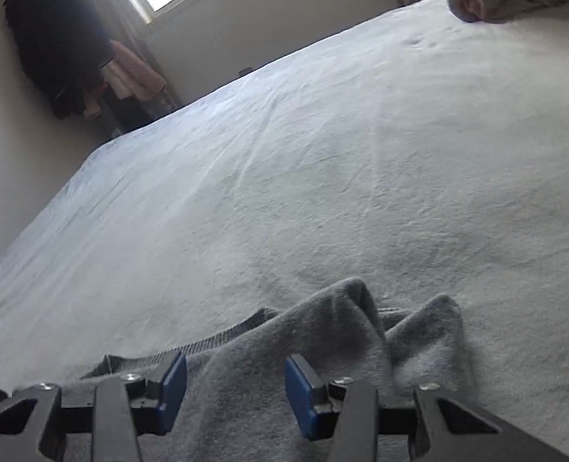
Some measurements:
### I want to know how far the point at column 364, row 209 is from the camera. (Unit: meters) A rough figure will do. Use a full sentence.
Seen from the camera, the point at column 364, row 209 lies at a depth of 0.31 meters.

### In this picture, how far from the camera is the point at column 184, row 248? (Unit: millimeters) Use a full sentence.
From the lens, the point at column 184, row 248 is about 411 millimeters away.

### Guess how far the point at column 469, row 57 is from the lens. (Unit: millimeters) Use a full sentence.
From where the picture was taken, the point at column 469, row 57 is about 464 millimeters away.

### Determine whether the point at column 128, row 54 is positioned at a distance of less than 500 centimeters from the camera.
yes

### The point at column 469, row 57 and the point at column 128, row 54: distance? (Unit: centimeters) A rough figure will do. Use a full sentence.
distance from the point at column 469, row 57 to the point at column 128, row 54 is roughly 205 centimeters

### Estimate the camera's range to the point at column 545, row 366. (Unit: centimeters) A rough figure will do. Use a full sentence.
From the lens, the point at column 545, row 366 is about 14 centimeters away.

